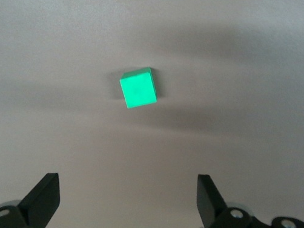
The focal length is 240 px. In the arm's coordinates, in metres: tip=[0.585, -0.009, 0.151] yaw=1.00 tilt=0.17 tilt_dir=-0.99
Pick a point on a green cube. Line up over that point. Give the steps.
Green cube: at (140, 88)
Going straight down, the gripper lands at: (143, 120)
Offset right in the image ≈ 0.000 m
Offset up in the image ≈ 0.051 m
Image right, in the arm's axes = (cos(yaw), sin(yaw)) = (cos(1.00), sin(1.00)) = (0.540, 0.841)
Image up, in the arm's axes = (-sin(yaw), cos(yaw)) = (-0.841, 0.540)
Move = offset right × image right + offset up × image up = 0.000 × (0.540, 0.841) + 0.051 × (-0.841, 0.540) = (-0.043, 0.028) m
Target = tip + move = (0.585, -0.009) + (-0.043, 0.028) = (0.542, 0.019) m
Distance to move = √((-0.043)² + 0.028²) = 0.051 m
Lined up before the move (within 0.02 m)? 0.051 ≥ 0.02, so no
